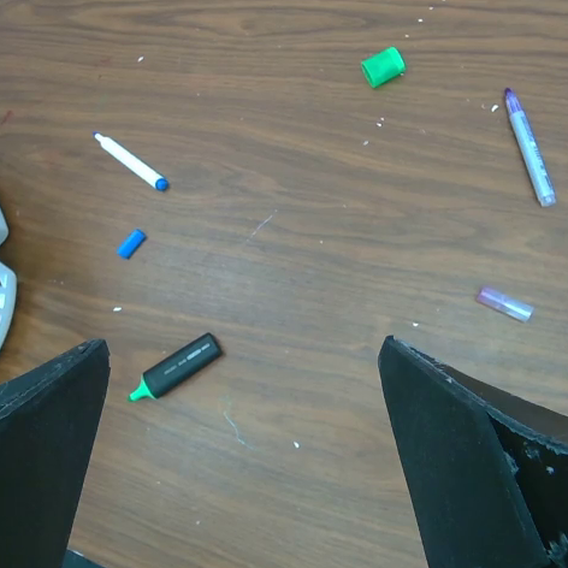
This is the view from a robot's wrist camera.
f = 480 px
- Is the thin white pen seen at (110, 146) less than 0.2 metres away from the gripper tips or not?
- No.
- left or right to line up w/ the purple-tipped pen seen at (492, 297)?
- Right.
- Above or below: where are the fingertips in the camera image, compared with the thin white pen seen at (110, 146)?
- Below.
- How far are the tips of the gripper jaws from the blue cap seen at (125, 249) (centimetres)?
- 34.2 centimetres.
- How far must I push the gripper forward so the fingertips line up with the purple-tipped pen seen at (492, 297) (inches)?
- 5.9 inches.
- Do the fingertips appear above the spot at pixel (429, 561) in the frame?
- Yes.
